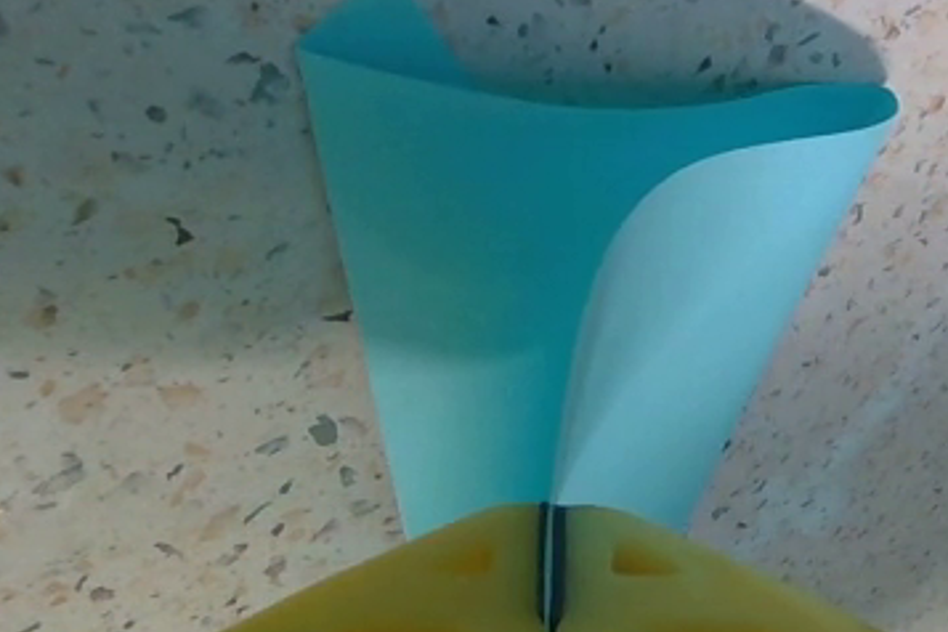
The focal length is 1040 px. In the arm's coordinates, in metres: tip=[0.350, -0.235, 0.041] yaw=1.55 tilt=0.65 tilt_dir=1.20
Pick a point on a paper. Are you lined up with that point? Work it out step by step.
Paper: at (577, 277)
Spot straight below the gripper: (400, 365)
Offset right in the image ≈ 0.023 m
Offset up in the image ≈ 0.001 m
Image right, in the arm's axes = (cos(yaw), sin(yaw)) = (cos(1.55), sin(1.55)) = (0.021, 1.000)
Image up, in the arm's axes = (-sin(yaw), cos(yaw)) = (-1.000, 0.021)
Move = offset right * image right + offset up * image up = 0.023 * (0.021, 1.000) + 0.001 * (-1.000, 0.021) = (-0.001, 0.023) m
Goal = tip + move = (0.350, -0.235) + (-0.001, 0.023) = (0.349, -0.212) m
Length of the move = sqrt((-0.001)^2 + 0.023^2) = 0.023 m
Lined up (within 0.02 m)? 0.023 >= 0.02, so no
